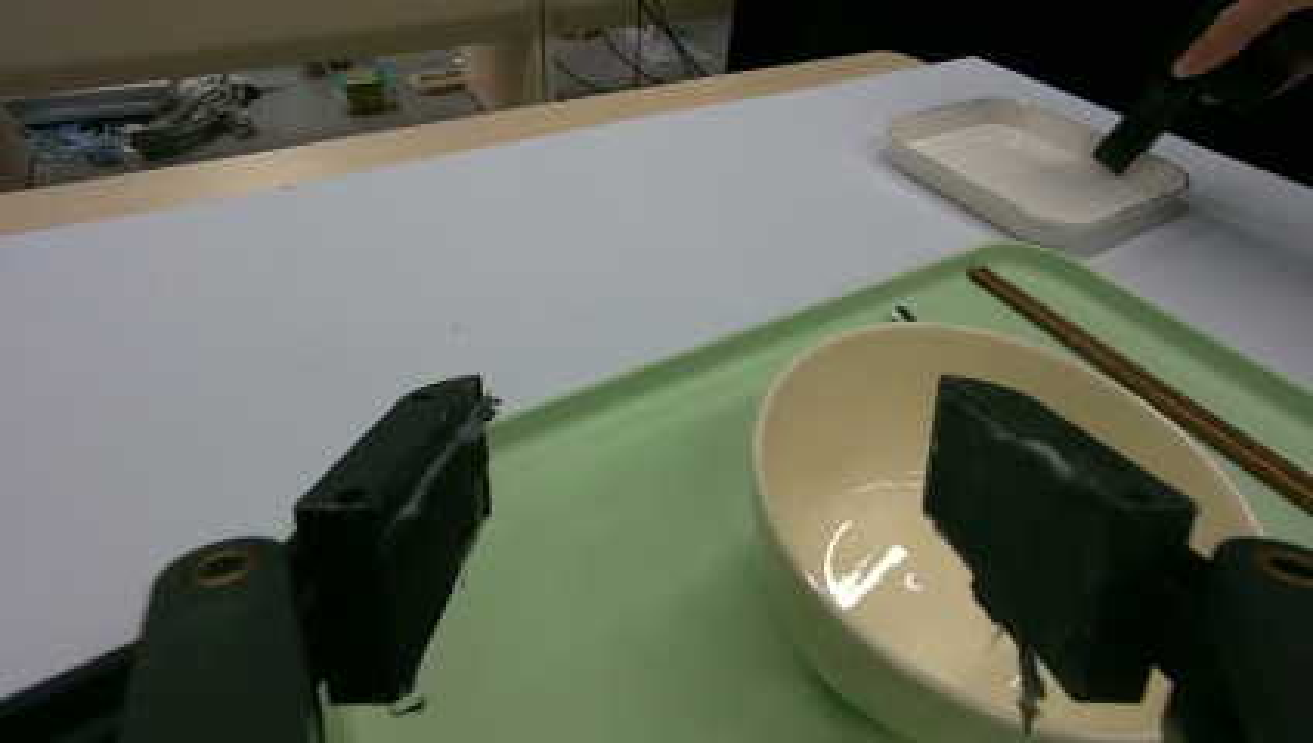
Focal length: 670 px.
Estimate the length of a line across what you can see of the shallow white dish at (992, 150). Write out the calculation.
Physical size ≈ 15.5 cm
Edge pixels: (905, 118), (1138, 219)
Size in pixels = √((1138 − 905)² + (219 − 118)²) = 254 px
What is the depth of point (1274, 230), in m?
0.42
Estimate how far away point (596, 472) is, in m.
0.24
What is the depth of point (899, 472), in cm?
23.3
